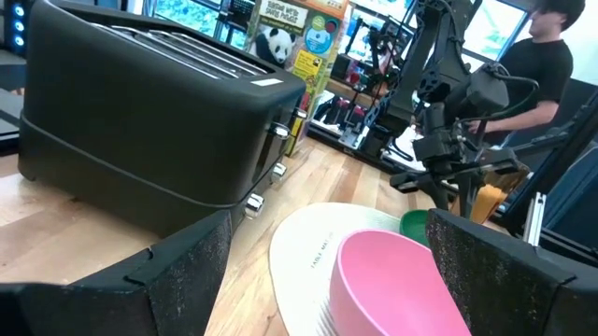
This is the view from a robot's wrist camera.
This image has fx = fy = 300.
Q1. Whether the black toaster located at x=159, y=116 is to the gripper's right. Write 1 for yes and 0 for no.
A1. 0

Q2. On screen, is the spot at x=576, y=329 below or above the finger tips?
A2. Below

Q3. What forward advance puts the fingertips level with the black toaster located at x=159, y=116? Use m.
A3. About 0.144 metres

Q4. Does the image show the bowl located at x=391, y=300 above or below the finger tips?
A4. Below

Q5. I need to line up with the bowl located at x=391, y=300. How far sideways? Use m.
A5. 0.083 metres right

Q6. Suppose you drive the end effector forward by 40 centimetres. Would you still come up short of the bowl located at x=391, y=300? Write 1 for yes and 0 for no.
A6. 0

